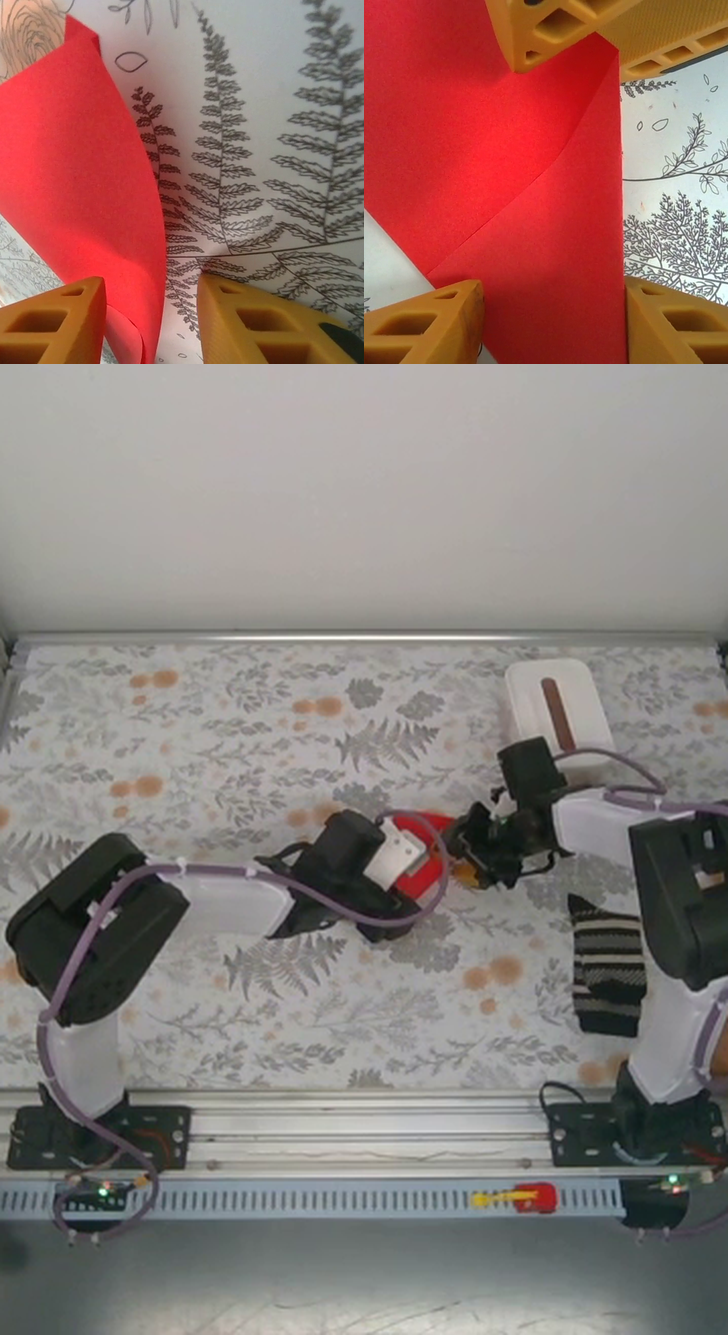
- Tell me which way, left or right, the TCP should go for the paper near (58, 167).
- Left, as far as I can tell.
- Looking at the wrist camera feed, what's the up/down separation between the paper near (58, 167) and the gripper's pointing line in centimeters?
- About 3.4 centimeters up.
- How far away along the pointing direction is the paper near (58, 167) from the gripper fingertips in centimeters?
- Approx. 1.8 centimeters.
